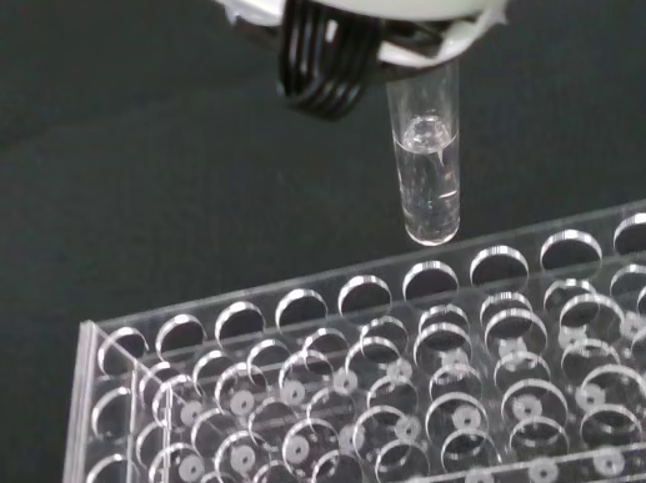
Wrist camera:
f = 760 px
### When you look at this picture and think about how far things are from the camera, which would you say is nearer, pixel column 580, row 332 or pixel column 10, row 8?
pixel column 580, row 332

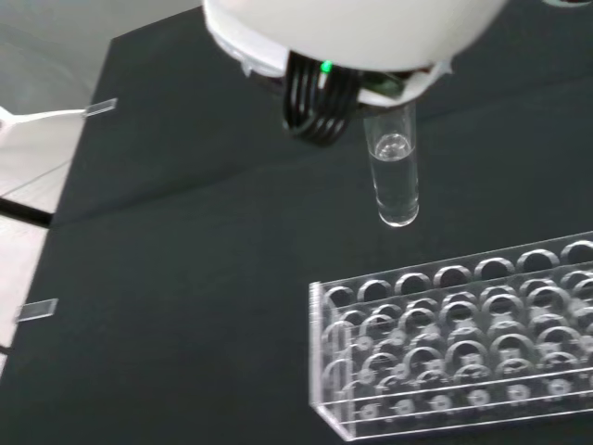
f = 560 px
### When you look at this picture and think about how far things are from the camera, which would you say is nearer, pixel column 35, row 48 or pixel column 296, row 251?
pixel column 296, row 251

